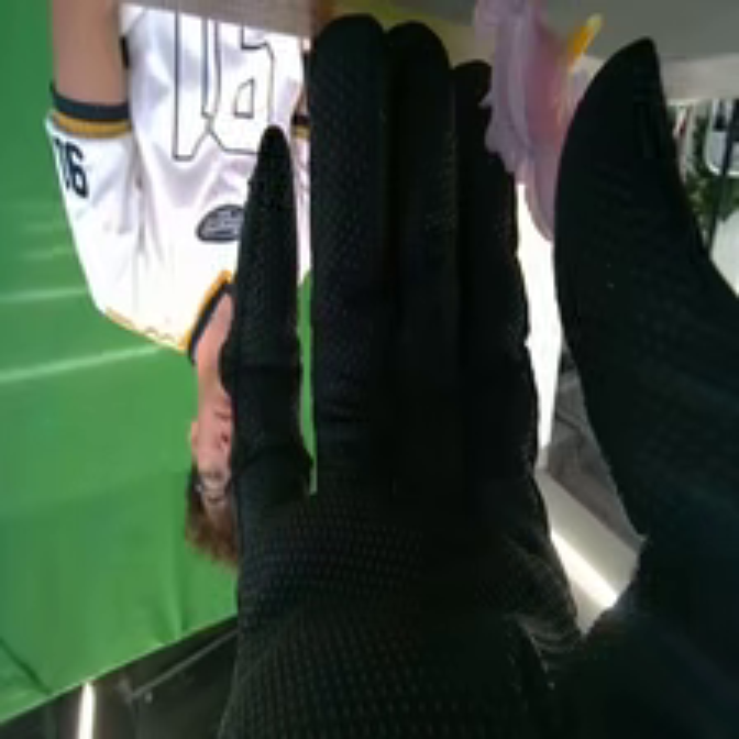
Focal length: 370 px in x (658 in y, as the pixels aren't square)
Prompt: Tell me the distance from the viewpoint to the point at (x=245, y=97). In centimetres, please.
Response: 63.7

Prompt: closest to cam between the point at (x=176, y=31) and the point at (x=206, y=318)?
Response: point at (x=176, y=31)

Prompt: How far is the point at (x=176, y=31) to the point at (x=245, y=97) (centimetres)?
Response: 11.2

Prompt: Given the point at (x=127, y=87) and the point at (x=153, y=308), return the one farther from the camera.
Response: point at (x=153, y=308)

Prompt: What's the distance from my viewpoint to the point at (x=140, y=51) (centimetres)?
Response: 57.8

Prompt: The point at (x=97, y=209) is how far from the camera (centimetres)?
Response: 60.7

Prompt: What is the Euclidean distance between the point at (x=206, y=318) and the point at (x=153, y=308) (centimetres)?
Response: 9.3

